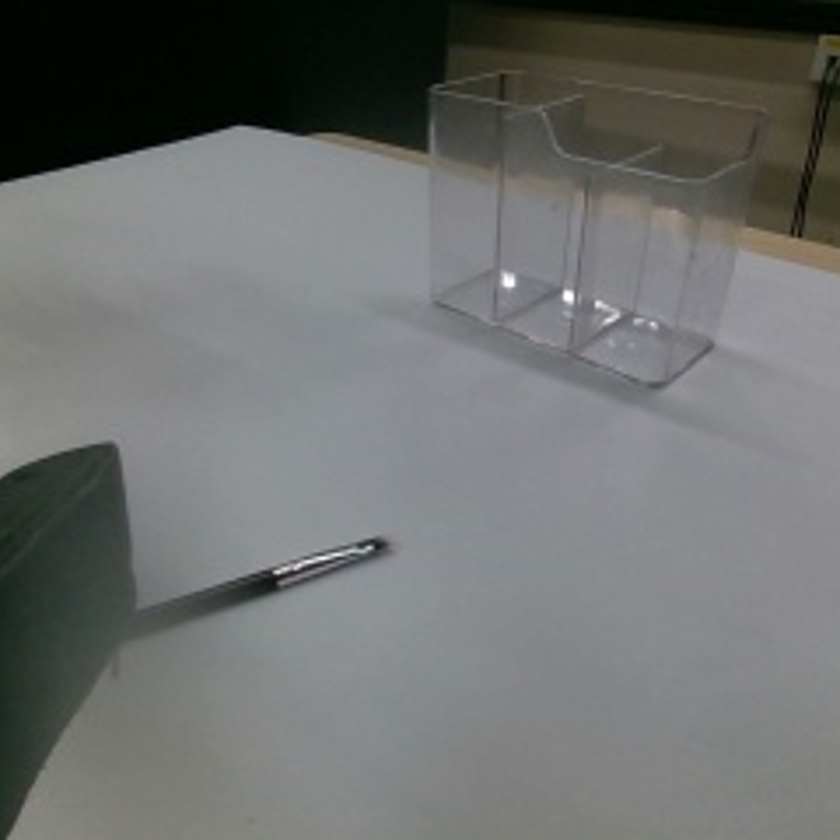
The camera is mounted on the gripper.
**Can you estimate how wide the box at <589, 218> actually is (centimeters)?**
13.1 cm

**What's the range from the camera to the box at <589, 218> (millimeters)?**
291 mm

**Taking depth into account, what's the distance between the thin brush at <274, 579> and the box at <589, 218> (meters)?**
0.177 m

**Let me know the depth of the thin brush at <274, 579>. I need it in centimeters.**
22.0 cm

